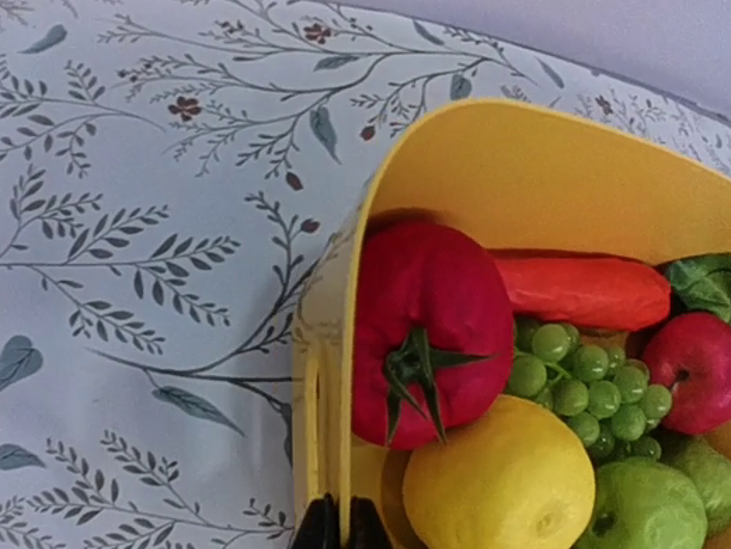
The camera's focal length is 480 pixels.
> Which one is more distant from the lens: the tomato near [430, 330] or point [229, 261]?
point [229, 261]
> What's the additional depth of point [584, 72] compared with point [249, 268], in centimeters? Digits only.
13.4
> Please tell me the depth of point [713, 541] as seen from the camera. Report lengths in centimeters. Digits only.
19.6
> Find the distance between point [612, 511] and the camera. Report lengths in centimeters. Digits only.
17.8
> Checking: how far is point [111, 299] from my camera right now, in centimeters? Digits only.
18.1
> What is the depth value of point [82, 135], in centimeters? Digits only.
19.2
